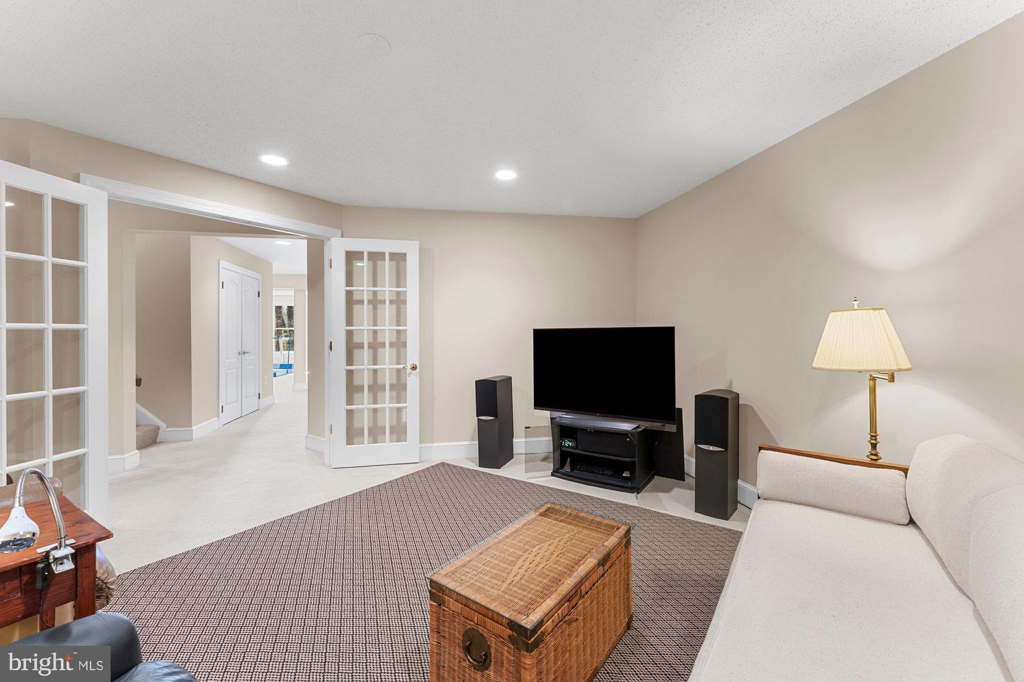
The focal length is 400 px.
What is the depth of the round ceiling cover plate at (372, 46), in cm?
164.1
